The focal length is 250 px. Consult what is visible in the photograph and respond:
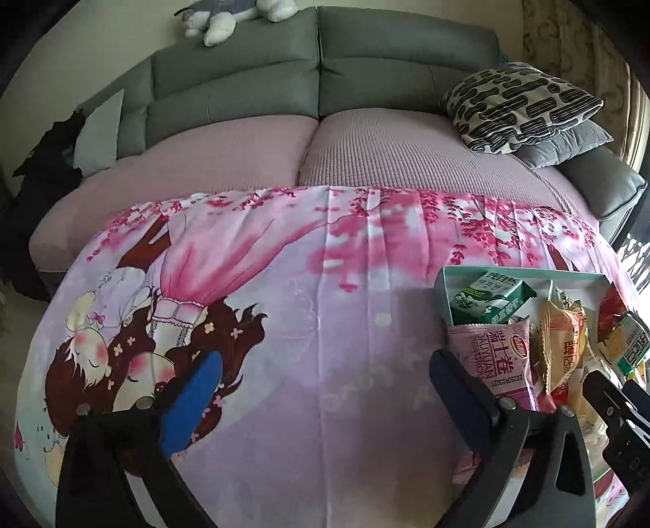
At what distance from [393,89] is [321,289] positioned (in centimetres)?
80.3

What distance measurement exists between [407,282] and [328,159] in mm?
312

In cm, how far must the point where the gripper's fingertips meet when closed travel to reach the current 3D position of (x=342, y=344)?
6.5

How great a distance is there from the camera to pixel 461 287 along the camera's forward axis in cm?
21.0

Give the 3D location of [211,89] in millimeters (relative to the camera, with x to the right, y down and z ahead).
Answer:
(-422, -715, 668)

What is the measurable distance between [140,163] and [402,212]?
78.6 cm

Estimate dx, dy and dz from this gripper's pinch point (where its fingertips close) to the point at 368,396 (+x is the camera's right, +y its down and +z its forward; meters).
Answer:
(0.032, 0.050, 0.033)

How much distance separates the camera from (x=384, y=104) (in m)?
0.673

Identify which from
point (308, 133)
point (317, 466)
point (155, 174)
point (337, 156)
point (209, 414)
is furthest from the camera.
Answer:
point (308, 133)

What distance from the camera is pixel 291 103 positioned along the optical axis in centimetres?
71.0

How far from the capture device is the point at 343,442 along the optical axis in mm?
144

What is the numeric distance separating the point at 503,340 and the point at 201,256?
294 millimetres

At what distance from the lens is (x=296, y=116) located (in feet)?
2.343

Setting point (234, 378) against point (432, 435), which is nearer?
point (432, 435)

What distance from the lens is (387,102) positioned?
667 millimetres

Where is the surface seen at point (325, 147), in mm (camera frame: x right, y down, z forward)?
(3, -273, 466)

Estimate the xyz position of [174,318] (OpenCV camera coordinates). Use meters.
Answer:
(-0.147, 0.038, 0.213)

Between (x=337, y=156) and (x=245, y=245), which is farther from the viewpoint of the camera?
(x=337, y=156)

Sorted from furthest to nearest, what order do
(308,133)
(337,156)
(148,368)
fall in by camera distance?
1. (308,133)
2. (337,156)
3. (148,368)

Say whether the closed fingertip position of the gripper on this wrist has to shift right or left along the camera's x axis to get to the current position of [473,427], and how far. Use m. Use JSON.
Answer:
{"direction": "right", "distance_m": 0.051}

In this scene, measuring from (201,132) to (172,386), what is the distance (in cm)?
86.5

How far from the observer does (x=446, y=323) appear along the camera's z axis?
7.06 inches

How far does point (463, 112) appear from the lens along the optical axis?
419 millimetres

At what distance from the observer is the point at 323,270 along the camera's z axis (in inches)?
9.48

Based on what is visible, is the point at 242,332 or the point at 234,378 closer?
the point at 234,378

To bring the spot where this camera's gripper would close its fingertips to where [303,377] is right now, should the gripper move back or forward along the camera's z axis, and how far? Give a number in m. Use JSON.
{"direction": "forward", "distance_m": 0.046}

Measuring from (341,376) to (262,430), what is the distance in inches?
2.80
